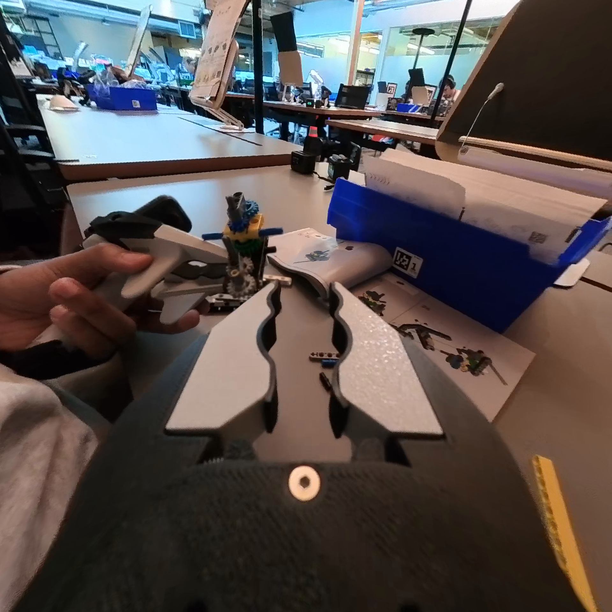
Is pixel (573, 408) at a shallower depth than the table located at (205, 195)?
Yes.
